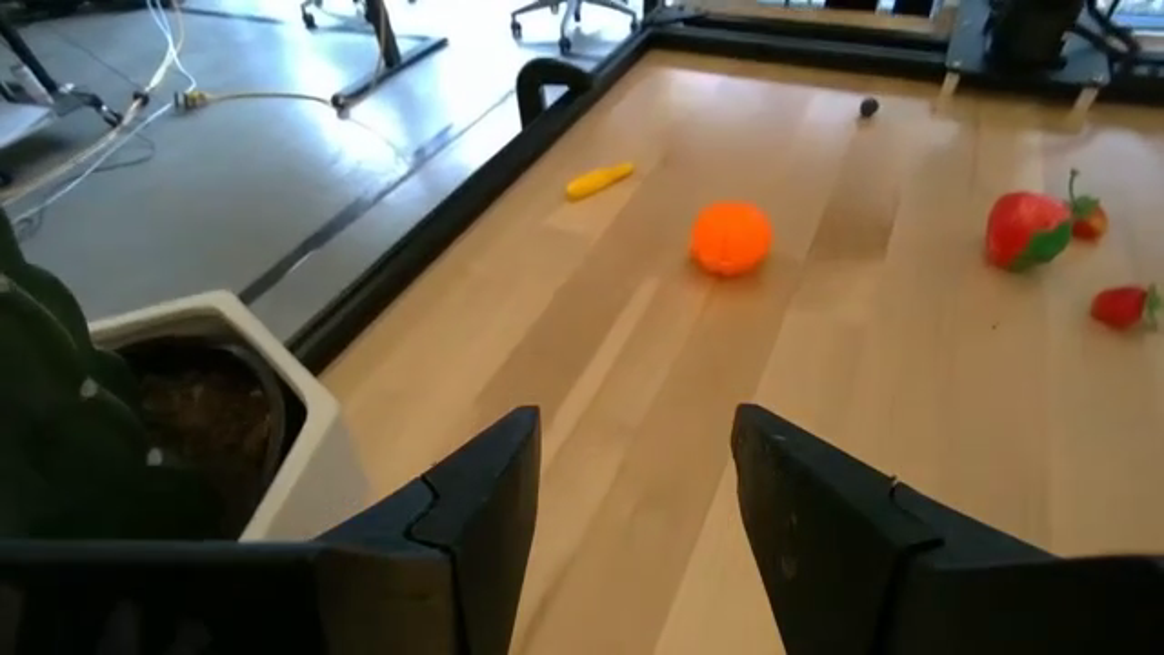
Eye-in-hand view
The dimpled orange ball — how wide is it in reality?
5.1 centimeters
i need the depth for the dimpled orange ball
The camera is 37.9 centimeters from the dimpled orange ball.
